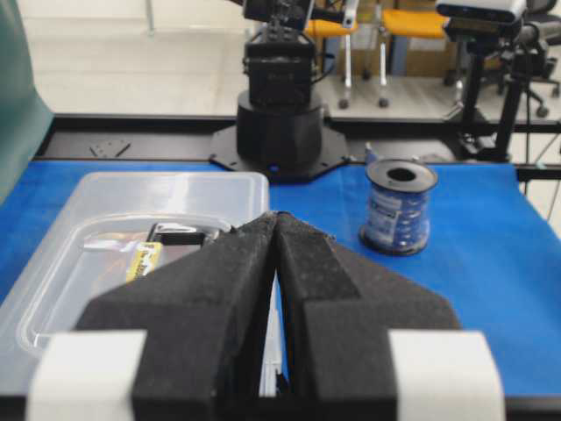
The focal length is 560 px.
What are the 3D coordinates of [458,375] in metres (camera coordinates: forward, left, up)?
(0.055, -0.019, -0.017)

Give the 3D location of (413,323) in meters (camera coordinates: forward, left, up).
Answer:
(0.062, -0.016, -0.013)

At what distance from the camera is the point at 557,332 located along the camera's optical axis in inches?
3.46

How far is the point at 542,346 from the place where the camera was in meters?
0.087

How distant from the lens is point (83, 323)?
63 mm

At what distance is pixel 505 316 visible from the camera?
0.094 m

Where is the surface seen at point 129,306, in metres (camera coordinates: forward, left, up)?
(0.065, 0.016, -0.012)

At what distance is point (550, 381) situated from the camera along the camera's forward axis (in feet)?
0.285

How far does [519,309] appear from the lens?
3.57 inches

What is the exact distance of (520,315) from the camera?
0.090 m

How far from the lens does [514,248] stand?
1.906 ft

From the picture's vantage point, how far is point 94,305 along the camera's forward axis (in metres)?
0.066
